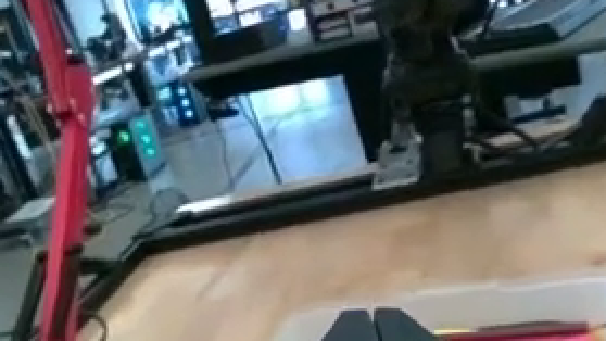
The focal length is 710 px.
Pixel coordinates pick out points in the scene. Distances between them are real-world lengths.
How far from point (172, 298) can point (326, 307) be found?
19.2cm

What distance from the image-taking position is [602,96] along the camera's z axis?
29.04 inches

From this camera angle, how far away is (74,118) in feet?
1.666

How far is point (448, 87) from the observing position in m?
0.725

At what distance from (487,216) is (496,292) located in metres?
0.228

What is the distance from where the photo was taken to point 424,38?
2.300 feet

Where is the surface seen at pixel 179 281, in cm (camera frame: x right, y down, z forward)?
(-13.3, 11.9, 74.9)

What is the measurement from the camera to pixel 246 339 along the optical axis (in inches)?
22.51

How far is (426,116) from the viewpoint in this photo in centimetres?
75.4

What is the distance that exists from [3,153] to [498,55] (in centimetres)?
450.2

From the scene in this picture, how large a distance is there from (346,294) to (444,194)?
220 mm

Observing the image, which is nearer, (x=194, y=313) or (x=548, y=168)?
(x=194, y=313)

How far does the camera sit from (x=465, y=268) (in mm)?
582

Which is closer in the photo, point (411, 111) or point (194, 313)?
point (194, 313)

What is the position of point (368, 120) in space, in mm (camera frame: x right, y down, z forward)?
(115, -86, 1254)

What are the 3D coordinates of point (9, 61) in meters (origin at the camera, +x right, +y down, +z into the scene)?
(-2.032, -0.746, 4.899)

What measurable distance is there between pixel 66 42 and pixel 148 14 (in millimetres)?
4776

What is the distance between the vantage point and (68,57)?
1.685 ft

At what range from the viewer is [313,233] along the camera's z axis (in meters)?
0.773

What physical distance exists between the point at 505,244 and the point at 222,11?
94.2 cm
